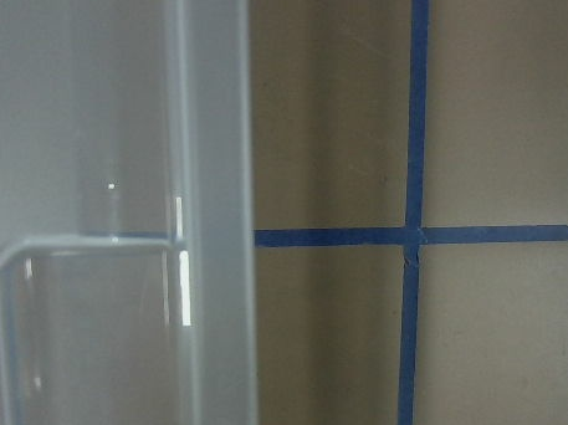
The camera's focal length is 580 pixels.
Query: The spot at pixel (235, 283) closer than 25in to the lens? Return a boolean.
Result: true
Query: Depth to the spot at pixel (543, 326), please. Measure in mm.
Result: 355mm
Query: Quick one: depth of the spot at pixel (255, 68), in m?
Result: 0.309m
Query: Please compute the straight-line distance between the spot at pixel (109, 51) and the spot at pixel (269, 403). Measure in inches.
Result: 8.2in
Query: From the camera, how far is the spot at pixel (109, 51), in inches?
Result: 11.7in
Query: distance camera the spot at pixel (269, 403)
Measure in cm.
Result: 33.1cm
